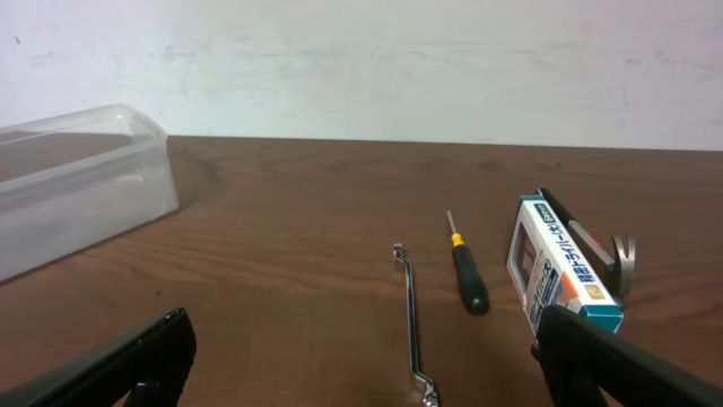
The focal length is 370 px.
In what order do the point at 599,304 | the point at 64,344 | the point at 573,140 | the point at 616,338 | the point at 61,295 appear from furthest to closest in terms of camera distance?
the point at 573,140 > the point at 61,295 > the point at 64,344 > the point at 599,304 > the point at 616,338

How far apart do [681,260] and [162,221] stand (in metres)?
0.555

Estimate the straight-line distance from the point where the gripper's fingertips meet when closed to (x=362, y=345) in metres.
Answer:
0.203

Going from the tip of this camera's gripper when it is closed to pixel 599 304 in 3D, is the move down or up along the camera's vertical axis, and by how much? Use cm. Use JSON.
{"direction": "down", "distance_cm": 2.5}

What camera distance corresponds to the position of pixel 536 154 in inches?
21.92

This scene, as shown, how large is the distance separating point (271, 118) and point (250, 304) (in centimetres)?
38.5

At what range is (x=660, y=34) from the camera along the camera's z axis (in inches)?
18.99

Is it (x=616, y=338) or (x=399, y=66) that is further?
(x=399, y=66)

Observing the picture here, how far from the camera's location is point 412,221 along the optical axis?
16.56 inches

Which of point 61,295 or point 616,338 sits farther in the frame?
point 61,295

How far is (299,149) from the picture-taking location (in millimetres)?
596

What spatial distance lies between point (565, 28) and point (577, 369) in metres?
0.547

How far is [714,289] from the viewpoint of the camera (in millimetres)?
319

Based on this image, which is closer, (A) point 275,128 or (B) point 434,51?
(B) point 434,51

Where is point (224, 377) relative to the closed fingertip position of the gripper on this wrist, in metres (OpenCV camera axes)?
(-0.097, 0.092, 0.169)

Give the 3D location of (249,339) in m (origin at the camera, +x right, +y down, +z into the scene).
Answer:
(-0.087, 0.110, 0.290)

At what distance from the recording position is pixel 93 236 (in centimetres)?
39.7

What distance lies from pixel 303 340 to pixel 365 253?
0.115 meters

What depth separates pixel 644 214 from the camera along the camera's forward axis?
417 millimetres

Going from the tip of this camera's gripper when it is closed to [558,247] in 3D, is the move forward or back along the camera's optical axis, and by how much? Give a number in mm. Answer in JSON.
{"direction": "forward", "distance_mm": 163}

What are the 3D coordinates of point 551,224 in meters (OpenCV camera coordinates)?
(0.149, 0.017, 0.280)

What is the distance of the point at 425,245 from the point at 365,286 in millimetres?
85

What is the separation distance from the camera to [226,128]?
2.119ft

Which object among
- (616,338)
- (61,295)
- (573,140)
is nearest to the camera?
(616,338)

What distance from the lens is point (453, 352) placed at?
27.6 cm

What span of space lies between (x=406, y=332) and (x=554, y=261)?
4.81 inches

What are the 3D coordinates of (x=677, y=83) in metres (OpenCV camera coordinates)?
(0.448, -0.167, 0.510)
